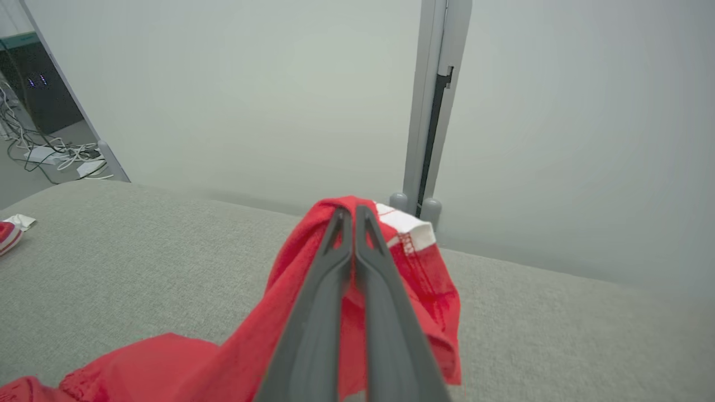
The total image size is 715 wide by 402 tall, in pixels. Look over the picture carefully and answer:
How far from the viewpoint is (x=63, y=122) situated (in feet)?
4.616

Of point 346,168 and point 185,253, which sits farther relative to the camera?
point 346,168

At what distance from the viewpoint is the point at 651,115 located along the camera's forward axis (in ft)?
1.209

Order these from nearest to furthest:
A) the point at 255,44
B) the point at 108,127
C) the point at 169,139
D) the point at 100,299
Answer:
the point at 100,299 < the point at 255,44 < the point at 169,139 < the point at 108,127

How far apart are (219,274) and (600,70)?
546 millimetres

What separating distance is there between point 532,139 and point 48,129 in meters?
2.145

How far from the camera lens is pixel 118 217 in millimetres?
366

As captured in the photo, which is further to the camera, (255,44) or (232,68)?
(232,68)

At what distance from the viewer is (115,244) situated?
32.0cm

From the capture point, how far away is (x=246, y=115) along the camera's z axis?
0.611 m

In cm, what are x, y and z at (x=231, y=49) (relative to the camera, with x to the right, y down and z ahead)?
(-24.2, -28.9, 52.9)

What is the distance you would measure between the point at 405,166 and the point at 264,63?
33.7 centimetres

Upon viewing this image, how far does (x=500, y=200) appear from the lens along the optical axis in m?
0.525

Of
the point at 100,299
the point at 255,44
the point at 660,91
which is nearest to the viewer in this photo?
the point at 100,299

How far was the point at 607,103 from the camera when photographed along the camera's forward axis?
38.0 cm

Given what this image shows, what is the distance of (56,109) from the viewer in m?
1.363

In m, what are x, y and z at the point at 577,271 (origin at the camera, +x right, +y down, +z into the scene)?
(0.458, 0.153, 0.550)

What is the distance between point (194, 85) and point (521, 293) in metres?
0.721

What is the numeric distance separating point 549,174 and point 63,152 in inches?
79.57

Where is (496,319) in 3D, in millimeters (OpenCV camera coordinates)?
(128, 111, 244)

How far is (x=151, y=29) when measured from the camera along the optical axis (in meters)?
0.563

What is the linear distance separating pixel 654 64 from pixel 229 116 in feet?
2.436
